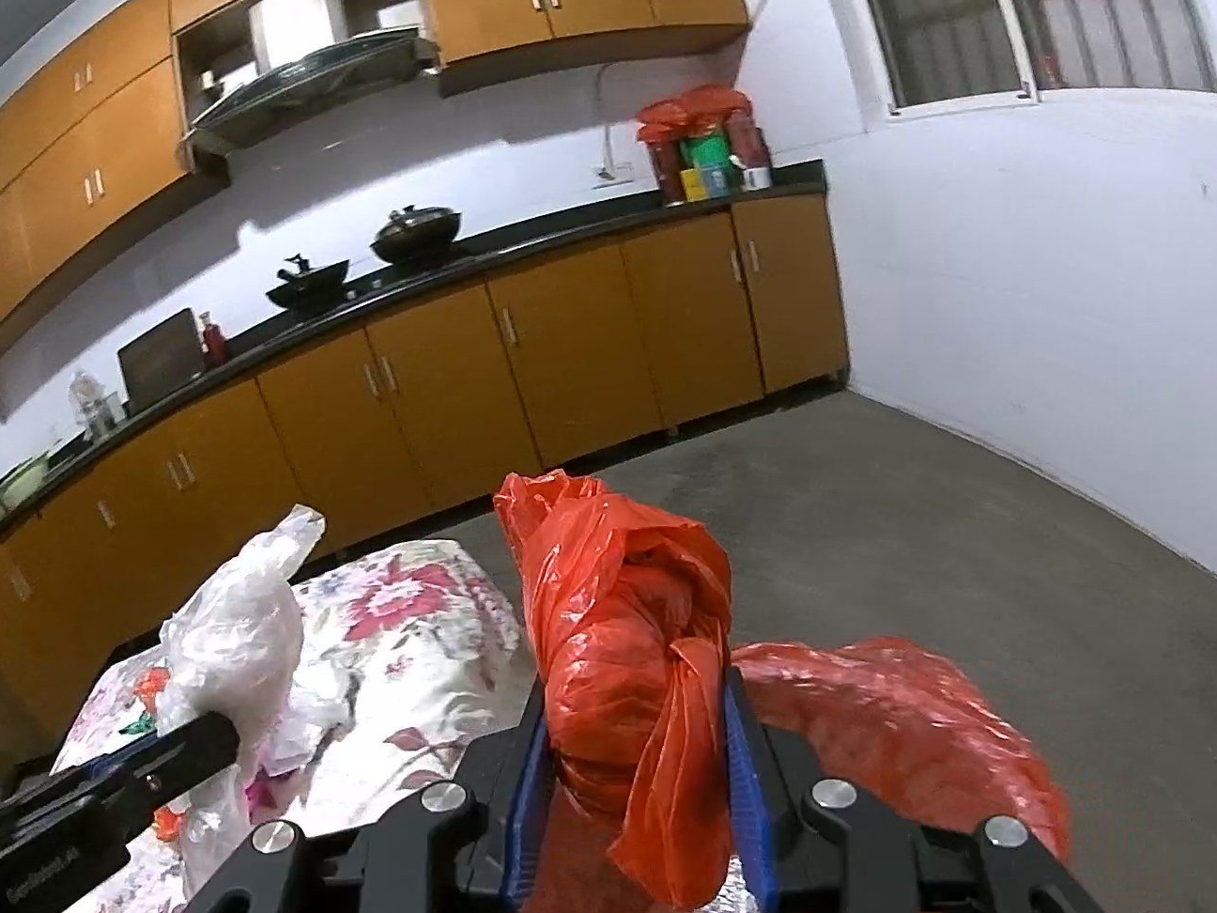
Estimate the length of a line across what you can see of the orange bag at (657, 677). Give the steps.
Actual size ≈ 3.4 cm
Opposite edges: (546, 704), (724, 662)
Size in pixels = √((724 − 546)² + (704 − 662)²) = 183 px
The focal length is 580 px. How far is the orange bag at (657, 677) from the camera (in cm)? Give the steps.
Distance = focal length × actual size ÷ size in pixels = 580 × 3.4 ÷ 183 = 10.8 cm
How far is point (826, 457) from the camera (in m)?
1.615
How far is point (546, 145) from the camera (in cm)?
179.9
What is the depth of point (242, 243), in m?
1.591
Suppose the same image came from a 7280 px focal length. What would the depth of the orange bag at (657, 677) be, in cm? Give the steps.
Distance = focal length × actual size ÷ size in pixels = 7280 × 3.4 ÷ 183 = 135.3 cm
